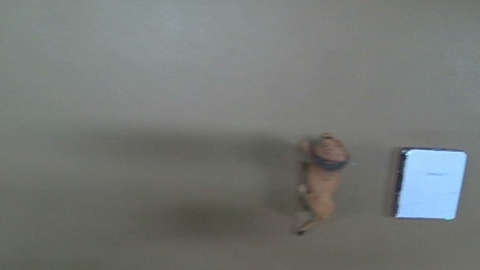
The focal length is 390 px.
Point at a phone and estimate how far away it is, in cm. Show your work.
Location: (429, 172)
Opposite edges: (427, 217), (433, 149)
Span in pixels = √((433 − 427)² + (217 − 149)²) = 68 px
Actual span ≈ 8.5 cm
Depth = focal length × actual span ÷ span in pixels = 390 × 8.5 ÷ 68 = 48.8 cm
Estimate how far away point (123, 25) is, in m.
0.394
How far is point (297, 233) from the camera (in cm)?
46.7
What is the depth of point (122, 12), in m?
0.391
